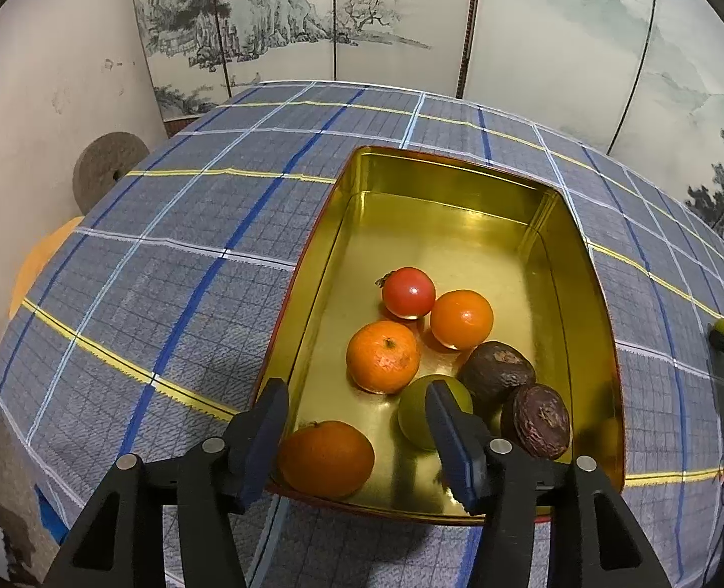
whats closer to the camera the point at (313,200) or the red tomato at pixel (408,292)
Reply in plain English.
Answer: From the camera's viewpoint, the closer of the point at (313,200) and the red tomato at pixel (408,292) is the red tomato at pixel (408,292).
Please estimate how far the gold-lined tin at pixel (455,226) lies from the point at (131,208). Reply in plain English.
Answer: The gold-lined tin at pixel (455,226) and the point at (131,208) are 33.3 centimetres apart.
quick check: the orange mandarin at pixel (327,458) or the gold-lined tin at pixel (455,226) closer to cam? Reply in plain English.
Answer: Comparing the orange mandarin at pixel (327,458) and the gold-lined tin at pixel (455,226), the smaller distance from the camera belongs to the orange mandarin.
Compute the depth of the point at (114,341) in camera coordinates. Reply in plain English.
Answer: The distance between the lens and the point at (114,341) is 17.1 centimetres.
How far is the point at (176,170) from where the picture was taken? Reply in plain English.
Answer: Looking through the camera, the point at (176,170) is about 30.2 centimetres away.
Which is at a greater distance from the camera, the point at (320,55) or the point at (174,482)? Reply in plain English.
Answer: Of the point at (320,55) and the point at (174,482), the more distant from the viewpoint is the point at (320,55).
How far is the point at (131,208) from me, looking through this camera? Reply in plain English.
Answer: The distance from the camera to the point at (131,208) is 26.1 centimetres.
